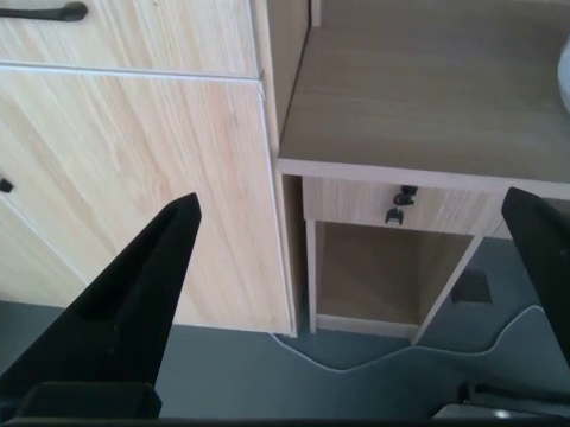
From the lens, the spot at (321, 300) is about 980 millimetres away.
Between the spot at (49, 199) and the spot at (346, 104), the more distant from the lens is the spot at (49, 199).
The distance between the lens and the spot at (493, 298) is 1070 millimetres.
The spot at (493, 298) lies at a distance from the spot at (413, 23) of about 805 millimetres.
